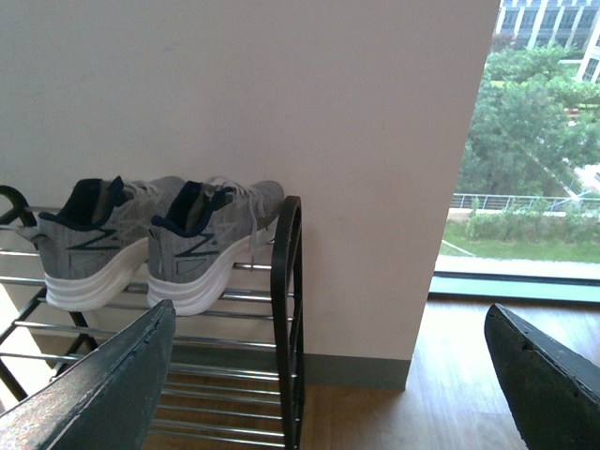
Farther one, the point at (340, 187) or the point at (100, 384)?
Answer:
the point at (340, 187)
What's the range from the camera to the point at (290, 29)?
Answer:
47.2 centimetres
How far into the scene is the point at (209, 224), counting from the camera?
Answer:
40.8 centimetres
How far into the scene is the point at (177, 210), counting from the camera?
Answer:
42.7 centimetres
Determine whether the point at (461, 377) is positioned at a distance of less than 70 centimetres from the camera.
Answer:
no
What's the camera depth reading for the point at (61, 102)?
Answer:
55.4 centimetres
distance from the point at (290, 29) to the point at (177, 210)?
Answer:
26.9 centimetres
